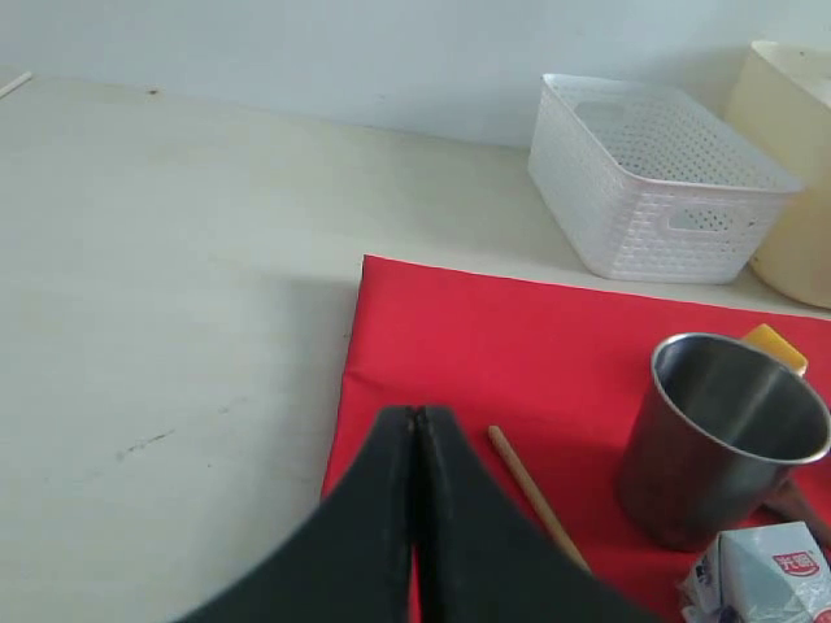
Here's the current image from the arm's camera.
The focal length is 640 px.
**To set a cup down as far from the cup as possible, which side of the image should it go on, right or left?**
Left.

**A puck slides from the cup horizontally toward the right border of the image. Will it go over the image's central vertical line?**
No.

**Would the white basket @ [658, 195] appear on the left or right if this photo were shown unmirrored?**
Right.

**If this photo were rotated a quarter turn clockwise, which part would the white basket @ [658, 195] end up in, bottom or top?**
Bottom.

